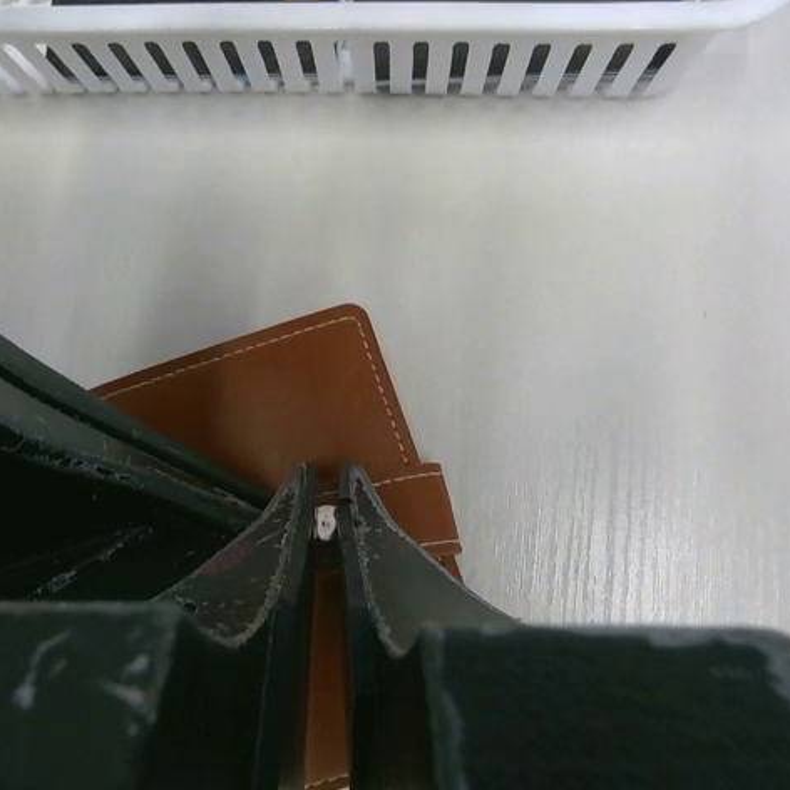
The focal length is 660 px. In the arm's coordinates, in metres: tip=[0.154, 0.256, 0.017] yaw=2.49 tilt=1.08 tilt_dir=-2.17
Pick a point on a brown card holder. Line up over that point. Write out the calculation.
Brown card holder: at (287, 395)
Where the gripper would land: (333, 486)
Offset right in the picture: about -0.012 m
Offset up in the picture: about 0.022 m
Picture right, in the arm's axes = (cos(yaw), sin(yaw)) = (cos(2.49), sin(2.49)) = (-0.795, 0.606)
Picture up, in the arm's axes = (-sin(yaw), cos(yaw)) = (-0.606, -0.795)
Move = offset right * picture right + offset up * picture up = -0.012 * (-0.795, 0.606) + 0.022 * (-0.606, -0.795) = (-0.004, -0.025) m
New position = tip + move = (0.154, 0.256) + (-0.004, -0.025) = (0.150, 0.231) m
Distance to move = sqrt((-0.004)^2 + (-0.025)^2) = 0.025 m
Lined up to begin with (within 0.02 m)? 0.025 >= 0.02, so no
